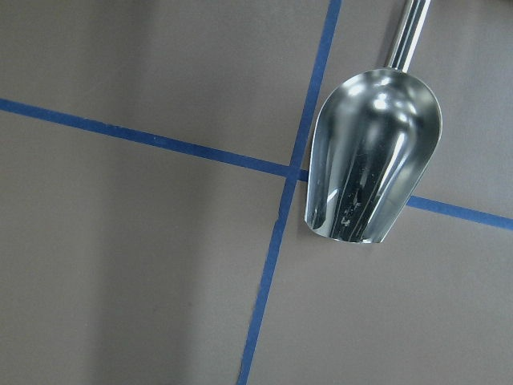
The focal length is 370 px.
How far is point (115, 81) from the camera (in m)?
0.321
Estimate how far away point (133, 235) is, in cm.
33.3
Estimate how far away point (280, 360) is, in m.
0.345
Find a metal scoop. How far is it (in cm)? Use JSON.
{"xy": [378, 127], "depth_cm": 29.0}
